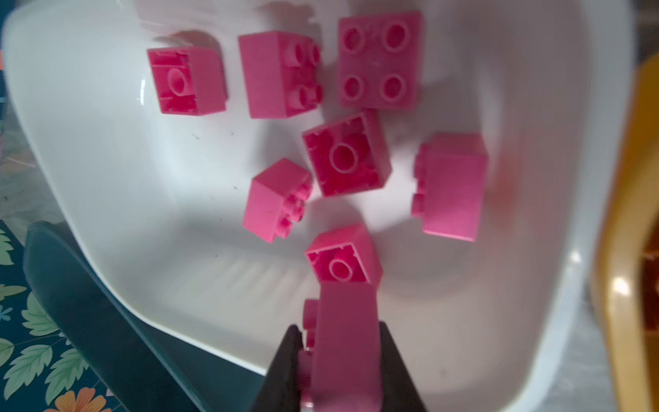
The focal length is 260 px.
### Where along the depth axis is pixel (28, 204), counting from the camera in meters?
0.350m, roughly.

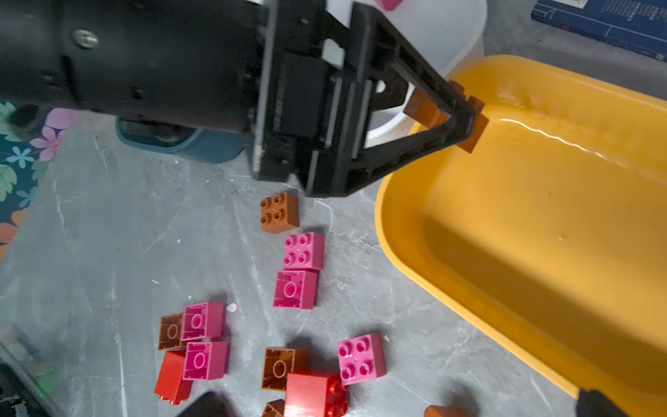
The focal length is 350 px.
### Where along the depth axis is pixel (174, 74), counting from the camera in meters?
0.131m, roughly.

